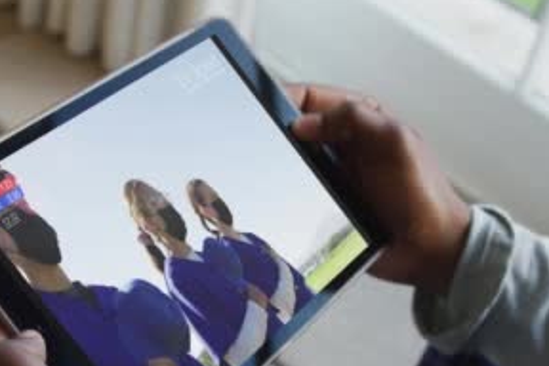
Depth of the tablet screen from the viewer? 69.9 centimetres
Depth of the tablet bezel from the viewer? 64.8 centimetres
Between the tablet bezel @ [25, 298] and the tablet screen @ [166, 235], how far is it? 9.1 centimetres
